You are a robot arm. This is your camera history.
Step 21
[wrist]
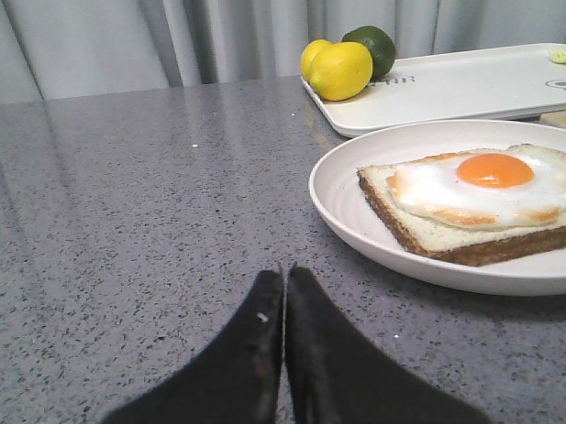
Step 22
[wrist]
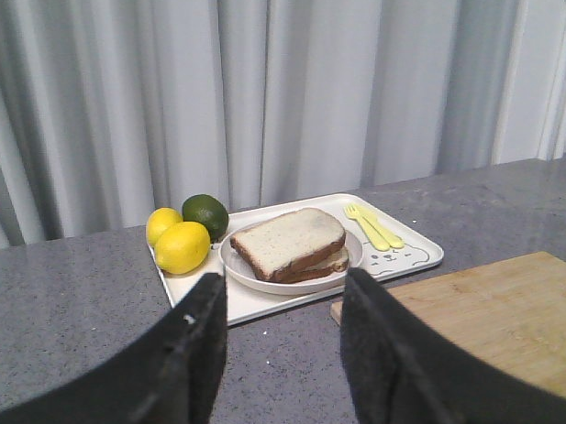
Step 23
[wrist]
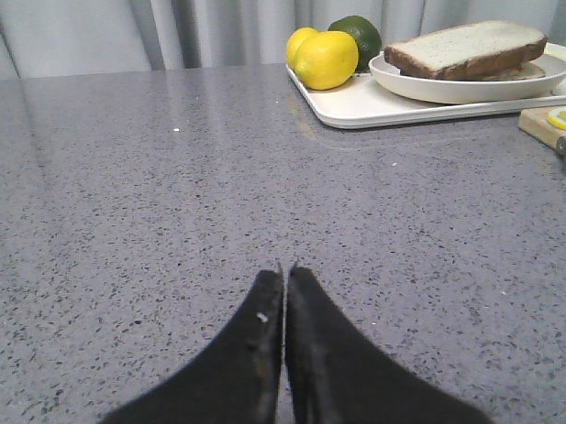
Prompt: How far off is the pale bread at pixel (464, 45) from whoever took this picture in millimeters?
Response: 460

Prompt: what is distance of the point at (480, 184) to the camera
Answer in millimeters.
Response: 302

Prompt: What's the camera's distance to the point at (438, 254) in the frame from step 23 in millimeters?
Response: 237

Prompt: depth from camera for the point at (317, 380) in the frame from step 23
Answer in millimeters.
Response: 74

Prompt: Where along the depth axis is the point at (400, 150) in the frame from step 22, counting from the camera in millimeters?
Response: 953

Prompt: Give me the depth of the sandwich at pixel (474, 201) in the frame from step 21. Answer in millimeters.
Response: 245

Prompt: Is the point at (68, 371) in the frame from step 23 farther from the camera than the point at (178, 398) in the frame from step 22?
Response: yes

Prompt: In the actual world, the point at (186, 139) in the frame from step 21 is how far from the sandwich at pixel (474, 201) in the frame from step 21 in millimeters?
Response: 306

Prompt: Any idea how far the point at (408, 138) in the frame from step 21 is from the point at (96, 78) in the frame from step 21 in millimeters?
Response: 513

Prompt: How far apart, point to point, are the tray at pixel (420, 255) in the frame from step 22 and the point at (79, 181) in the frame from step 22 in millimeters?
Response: 540

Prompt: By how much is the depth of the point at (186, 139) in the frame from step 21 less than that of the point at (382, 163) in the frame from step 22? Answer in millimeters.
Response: 497

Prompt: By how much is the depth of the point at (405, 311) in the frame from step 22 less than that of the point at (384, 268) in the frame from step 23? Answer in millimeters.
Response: 137

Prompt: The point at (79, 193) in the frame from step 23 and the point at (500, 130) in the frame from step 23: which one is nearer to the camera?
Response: point at (79, 193) in the frame from step 23

